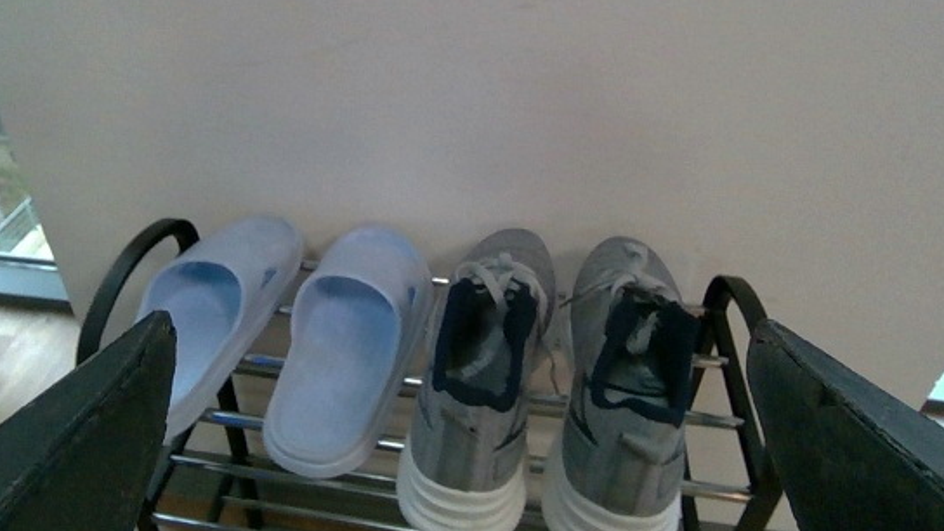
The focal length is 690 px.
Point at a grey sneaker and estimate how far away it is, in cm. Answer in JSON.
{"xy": [616, 460], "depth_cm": 37.5}
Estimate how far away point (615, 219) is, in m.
0.57
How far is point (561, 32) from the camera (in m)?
0.51
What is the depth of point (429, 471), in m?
0.40
